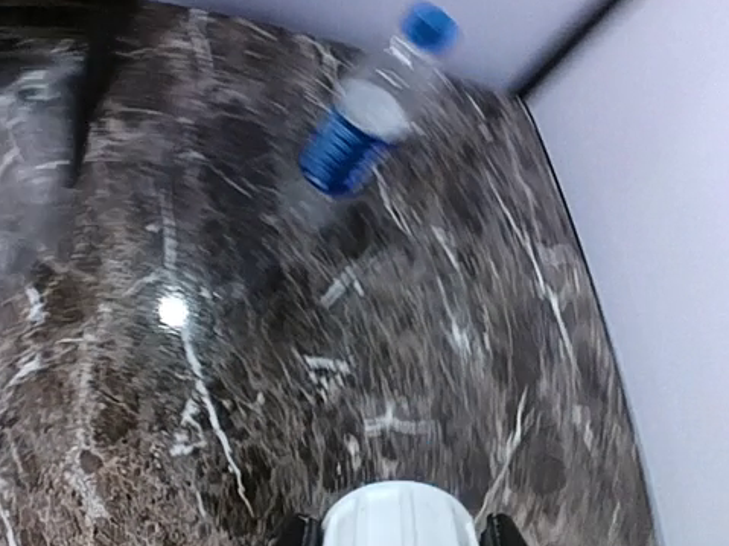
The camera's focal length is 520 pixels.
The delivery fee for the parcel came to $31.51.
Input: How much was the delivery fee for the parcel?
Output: The delivery fee was $31.51.
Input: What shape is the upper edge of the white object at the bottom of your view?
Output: Rounded, like a dome
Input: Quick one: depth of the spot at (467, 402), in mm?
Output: around 467 millimeters
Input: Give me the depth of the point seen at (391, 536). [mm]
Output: around 82 millimeters
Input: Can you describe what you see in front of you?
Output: I see a shiny, dark brown marble-patterned surface with pale veins, bordered by plain light-coloured surfaces. A clear plastic bottle with a blue cap and a blue lower part is near the top, a little blurred. At the bottom edge, a rounded white object sits between the dark tips of my gripper.
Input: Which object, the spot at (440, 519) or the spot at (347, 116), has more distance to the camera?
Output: the spot at (347, 116)
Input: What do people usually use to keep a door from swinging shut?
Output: A doorstop
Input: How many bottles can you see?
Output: I can see one bottle.
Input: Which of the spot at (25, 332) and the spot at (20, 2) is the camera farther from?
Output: the spot at (25, 332)
